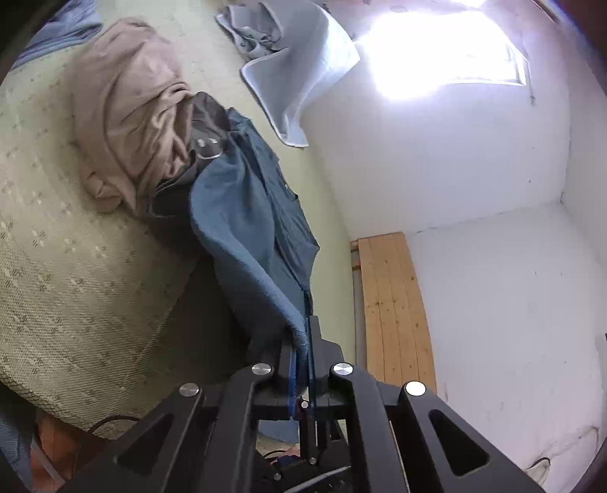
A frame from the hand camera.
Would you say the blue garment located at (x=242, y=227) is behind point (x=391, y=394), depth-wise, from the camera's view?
Yes.
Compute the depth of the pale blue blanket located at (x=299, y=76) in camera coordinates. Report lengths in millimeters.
~711 mm.
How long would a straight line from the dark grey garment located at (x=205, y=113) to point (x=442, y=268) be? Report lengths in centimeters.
~169.4 cm.
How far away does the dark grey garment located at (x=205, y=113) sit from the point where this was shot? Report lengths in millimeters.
~331 mm.
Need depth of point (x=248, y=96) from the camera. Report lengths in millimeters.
~591 mm.
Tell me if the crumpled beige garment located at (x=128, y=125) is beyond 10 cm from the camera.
Yes.
